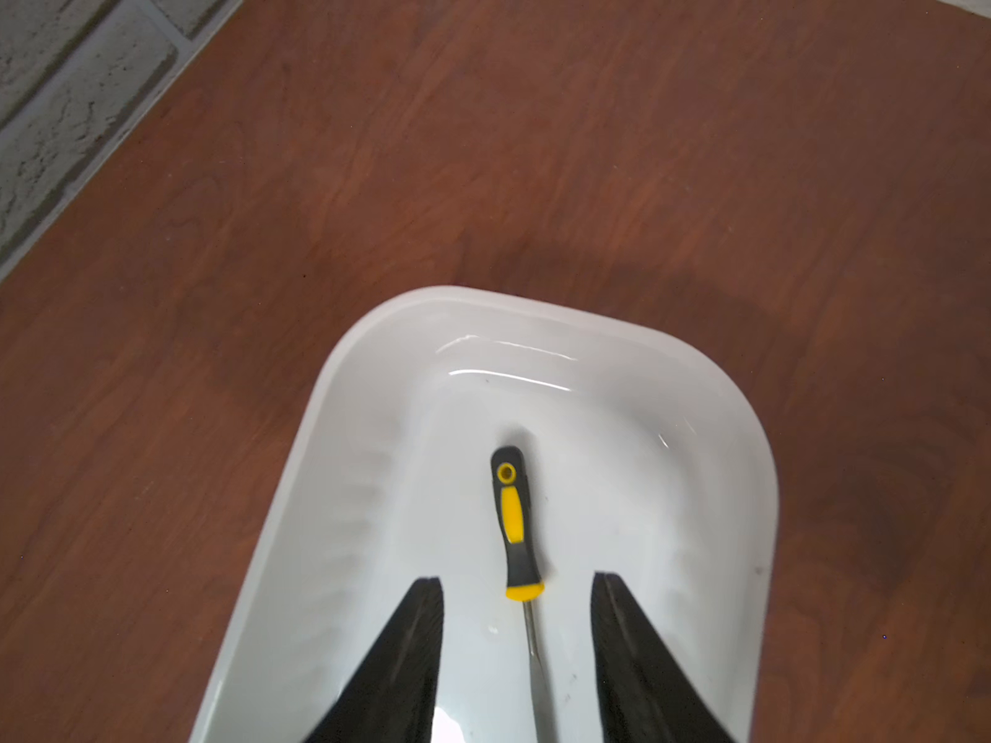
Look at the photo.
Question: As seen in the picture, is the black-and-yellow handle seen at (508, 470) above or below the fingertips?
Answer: Above

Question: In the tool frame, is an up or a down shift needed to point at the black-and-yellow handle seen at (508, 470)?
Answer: Down

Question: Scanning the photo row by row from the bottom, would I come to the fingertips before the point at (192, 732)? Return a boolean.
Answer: False

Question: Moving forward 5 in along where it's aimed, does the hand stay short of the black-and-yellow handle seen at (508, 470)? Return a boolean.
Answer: False

